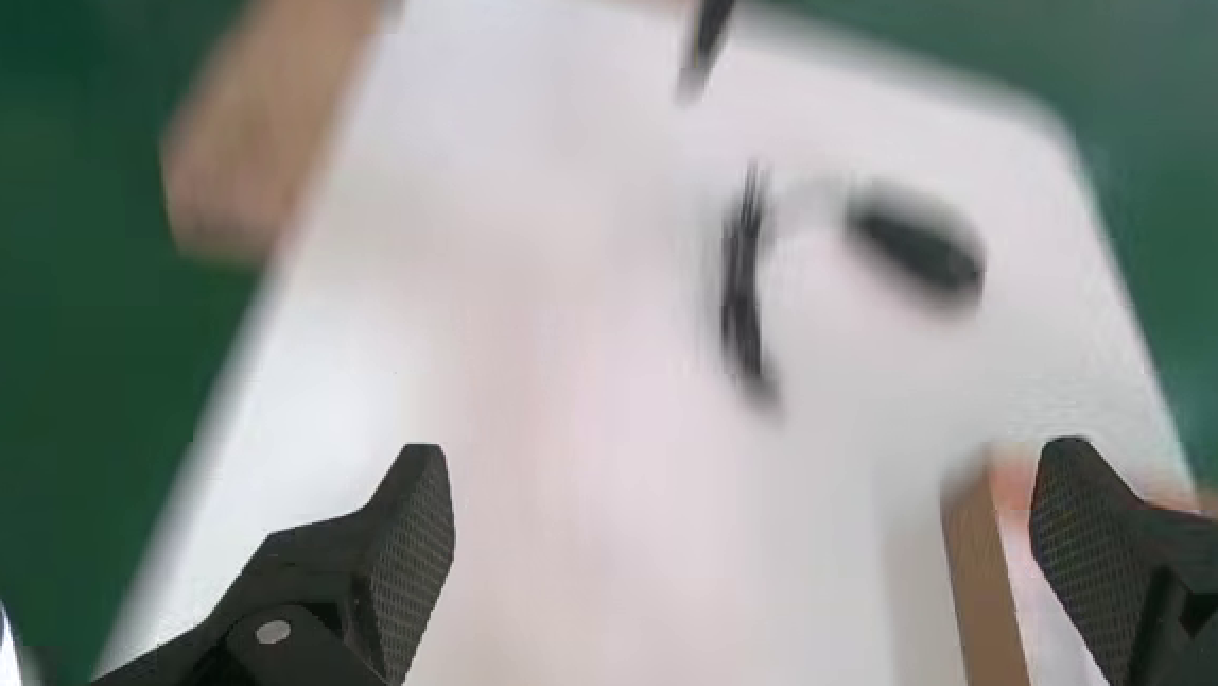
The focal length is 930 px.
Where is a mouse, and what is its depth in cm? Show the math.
Position in the image: (913, 236)
Edge pixels: (860, 194), (981, 287)
Size in pixels = sqrt((981 - 860)^2 + (287 - 194)^2) = 153 px
Physical size ≈ 9.7 cm
Depth = focal length * physical size / size in pixels = 930 * 9.7 / 153 = 59.0 cm
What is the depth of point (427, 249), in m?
0.437
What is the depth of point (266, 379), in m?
0.370
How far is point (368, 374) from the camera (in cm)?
38.9
